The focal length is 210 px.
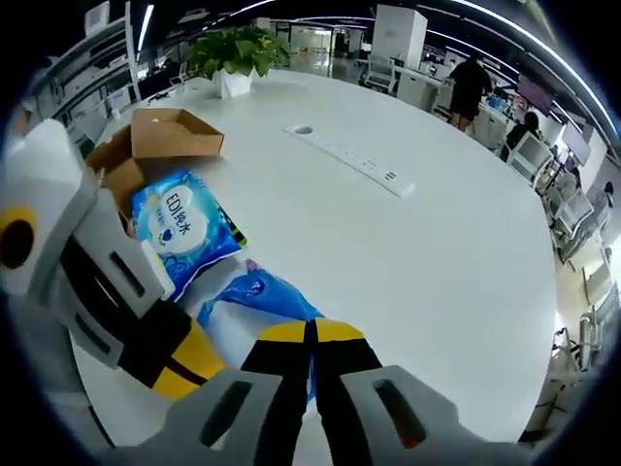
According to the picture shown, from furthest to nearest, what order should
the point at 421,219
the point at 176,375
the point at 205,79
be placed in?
the point at 205,79 → the point at 421,219 → the point at 176,375

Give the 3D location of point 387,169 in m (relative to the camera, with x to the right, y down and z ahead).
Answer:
(0.136, -0.107, 0.335)

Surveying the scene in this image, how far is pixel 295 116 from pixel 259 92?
0.323m

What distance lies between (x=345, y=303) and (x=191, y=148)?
31.2 centimetres

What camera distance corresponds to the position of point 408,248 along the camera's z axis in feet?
0.766

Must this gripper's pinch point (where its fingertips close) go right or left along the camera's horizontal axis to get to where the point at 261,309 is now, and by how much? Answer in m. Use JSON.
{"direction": "left", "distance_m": 0.047}

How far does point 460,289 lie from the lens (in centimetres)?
19.7

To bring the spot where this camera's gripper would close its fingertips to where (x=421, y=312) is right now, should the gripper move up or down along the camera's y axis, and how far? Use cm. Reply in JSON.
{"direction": "down", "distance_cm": 3.3}

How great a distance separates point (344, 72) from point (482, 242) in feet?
17.716

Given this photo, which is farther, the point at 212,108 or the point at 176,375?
the point at 212,108

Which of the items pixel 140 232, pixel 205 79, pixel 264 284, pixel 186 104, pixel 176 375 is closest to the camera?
pixel 176 375

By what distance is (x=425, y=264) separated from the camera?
0.720 feet

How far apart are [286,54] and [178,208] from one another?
2.419 ft

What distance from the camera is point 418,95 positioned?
2.032 metres

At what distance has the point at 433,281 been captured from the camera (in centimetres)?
20.6

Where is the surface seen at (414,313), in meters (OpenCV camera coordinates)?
(0.109, 0.088, 0.183)

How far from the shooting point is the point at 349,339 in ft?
0.264

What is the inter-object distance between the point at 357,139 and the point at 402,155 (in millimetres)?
101

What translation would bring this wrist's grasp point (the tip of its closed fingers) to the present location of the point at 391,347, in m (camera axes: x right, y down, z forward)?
(0.066, 0.058, 0.034)

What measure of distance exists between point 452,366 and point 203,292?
11.02 inches

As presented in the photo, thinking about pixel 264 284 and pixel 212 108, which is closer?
pixel 264 284

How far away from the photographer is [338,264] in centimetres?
21.8

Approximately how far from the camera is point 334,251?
228 mm

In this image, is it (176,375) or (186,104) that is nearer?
(176,375)

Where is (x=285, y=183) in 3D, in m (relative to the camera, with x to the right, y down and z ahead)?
(-0.037, -0.069, 0.296)

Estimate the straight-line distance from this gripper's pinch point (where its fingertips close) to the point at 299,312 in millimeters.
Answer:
19

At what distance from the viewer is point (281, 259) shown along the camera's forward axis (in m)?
0.218
